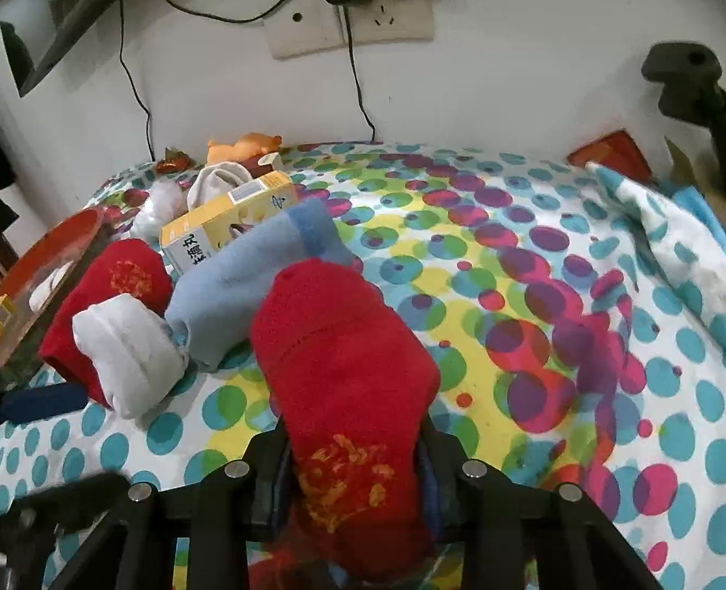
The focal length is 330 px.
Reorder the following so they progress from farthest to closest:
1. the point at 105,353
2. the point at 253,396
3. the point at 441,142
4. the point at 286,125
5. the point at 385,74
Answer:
1. the point at 286,125
2. the point at 441,142
3. the point at 385,74
4. the point at 253,396
5. the point at 105,353

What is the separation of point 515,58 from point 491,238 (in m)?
0.188

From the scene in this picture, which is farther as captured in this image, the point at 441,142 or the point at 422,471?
the point at 441,142

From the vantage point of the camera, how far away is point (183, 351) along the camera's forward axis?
0.145 metres

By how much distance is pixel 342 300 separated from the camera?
0.113 metres

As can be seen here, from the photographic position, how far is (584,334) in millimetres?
135

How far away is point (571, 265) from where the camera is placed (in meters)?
0.171

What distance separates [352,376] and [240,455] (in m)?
0.073

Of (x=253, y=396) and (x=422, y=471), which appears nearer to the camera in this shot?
(x=422, y=471)

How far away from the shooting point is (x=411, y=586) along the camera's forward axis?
3.08 inches

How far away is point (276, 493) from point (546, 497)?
0.069 metres

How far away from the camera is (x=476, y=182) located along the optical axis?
250 millimetres

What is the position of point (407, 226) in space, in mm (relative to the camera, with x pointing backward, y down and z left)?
(-218, -46, -30)

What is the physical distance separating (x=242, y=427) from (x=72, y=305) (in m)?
0.133

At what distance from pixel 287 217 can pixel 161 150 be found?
0.453m

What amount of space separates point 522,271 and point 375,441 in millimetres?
138

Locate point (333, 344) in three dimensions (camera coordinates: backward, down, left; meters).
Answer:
(-0.101, 0.015, 0.009)

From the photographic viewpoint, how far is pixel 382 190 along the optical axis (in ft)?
0.842

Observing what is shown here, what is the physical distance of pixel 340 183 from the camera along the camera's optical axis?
0.277m

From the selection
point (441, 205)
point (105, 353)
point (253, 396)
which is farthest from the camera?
point (441, 205)

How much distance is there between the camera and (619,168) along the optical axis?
0.751ft

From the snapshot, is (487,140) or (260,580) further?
(487,140)

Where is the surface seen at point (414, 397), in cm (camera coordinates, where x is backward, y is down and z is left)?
(-9.0, 2.9, -1.5)
